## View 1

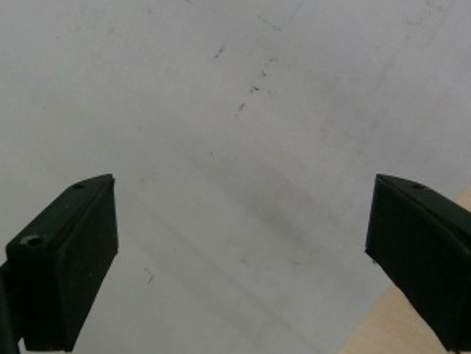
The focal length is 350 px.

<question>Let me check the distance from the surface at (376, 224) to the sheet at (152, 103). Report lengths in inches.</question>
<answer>5.3 inches.</answer>
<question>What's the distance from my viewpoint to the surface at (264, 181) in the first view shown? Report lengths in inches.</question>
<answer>7.4 inches.</answer>
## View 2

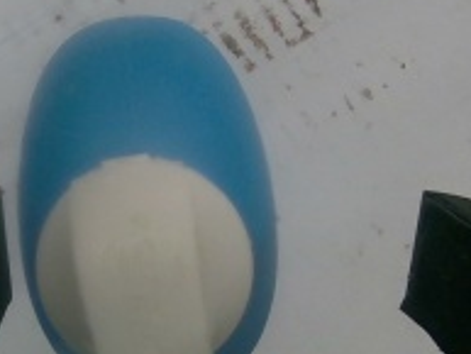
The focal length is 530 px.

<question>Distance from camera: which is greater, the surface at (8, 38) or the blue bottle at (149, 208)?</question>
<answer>The surface at (8, 38).</answer>
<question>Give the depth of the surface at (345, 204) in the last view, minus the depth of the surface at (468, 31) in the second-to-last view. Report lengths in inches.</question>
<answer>3.9 inches.</answer>
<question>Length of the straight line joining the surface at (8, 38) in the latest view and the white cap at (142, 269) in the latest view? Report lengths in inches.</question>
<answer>8.8 inches.</answer>
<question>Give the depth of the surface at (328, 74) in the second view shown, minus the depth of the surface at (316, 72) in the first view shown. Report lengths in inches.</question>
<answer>3.5 inches.</answer>
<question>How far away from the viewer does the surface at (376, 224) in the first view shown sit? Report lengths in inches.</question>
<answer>4.1 inches.</answer>
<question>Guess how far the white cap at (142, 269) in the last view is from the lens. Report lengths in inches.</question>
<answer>2.7 inches.</answer>
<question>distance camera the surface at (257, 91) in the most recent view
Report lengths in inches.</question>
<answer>10.6 inches.</answer>
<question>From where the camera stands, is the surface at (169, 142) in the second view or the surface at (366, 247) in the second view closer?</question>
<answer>The surface at (169, 142) in the second view.</answer>
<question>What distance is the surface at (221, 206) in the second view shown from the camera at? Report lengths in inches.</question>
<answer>3.1 inches.</answer>
